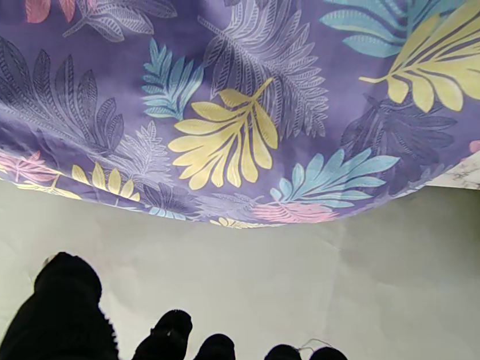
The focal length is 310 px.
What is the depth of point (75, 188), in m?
0.291
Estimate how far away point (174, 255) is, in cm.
64.2
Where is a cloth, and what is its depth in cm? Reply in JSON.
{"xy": [239, 113], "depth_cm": 19.9}
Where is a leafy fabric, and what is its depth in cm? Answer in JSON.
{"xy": [173, 80], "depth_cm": 17.7}
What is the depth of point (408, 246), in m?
0.519
